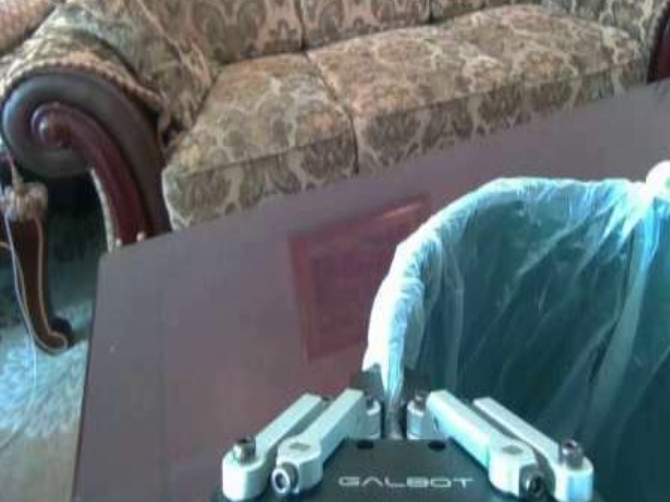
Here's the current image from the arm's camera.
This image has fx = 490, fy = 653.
I want to know how far the surface at column 114, row 27 is from the camera. Give it in centimeters. Just the number. 133
How far does the surface at column 341, row 218 sit from the surface at column 413, row 17 (centimeters)? Just the number. 122
Say the depth of the surface at column 438, row 169. Give it in centimeters. Just the number. 100
Let me know the depth of the surface at column 407, row 138. Give it in centimeters. Just the number. 144
Depth estimate for the surface at column 413, row 17, please. Give it in centimeters. Just the number. 192
In this image, is the surface at column 56, row 272 over 70 cm away from the camera? Return a boolean. True
